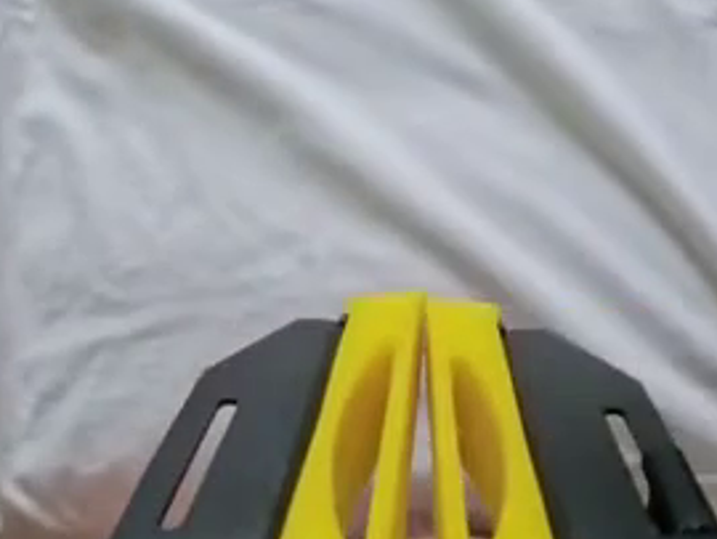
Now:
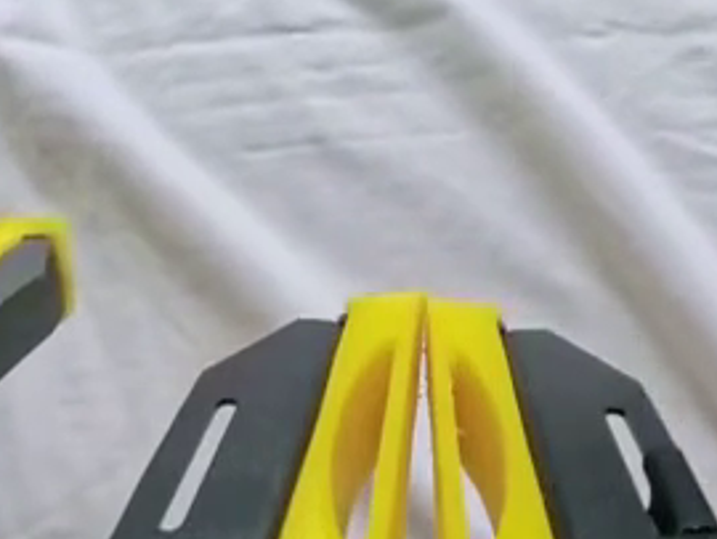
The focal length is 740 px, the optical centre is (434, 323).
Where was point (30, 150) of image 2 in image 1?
[82, 22]
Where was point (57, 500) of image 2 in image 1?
[130, 248]
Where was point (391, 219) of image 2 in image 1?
[353, 40]
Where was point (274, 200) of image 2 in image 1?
[271, 36]
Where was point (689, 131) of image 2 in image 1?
out of view
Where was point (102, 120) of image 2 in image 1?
out of view
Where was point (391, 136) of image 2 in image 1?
out of view
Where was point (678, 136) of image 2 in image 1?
out of view
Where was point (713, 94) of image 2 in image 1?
out of view
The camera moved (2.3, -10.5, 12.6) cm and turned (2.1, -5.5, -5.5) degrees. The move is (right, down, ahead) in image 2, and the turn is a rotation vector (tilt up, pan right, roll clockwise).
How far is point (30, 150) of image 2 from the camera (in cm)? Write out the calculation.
In image 1: (82, 22)
Lens distortion: too large to triangulate
Depth by eye ≈ 28.8 cm
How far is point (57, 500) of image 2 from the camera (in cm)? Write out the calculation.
In image 1: (130, 248)
Lens distortion: too large to triangulate
Depth by eye ≈ 25.7 cm
